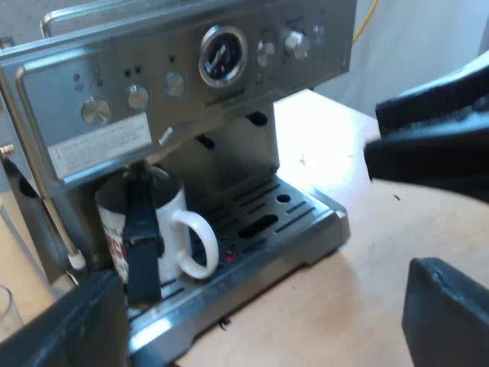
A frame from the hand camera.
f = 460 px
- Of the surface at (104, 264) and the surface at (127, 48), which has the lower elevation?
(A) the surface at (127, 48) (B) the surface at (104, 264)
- B
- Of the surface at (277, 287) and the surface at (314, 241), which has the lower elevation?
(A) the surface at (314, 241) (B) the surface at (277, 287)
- B
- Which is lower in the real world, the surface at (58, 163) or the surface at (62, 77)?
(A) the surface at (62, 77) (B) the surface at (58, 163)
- B
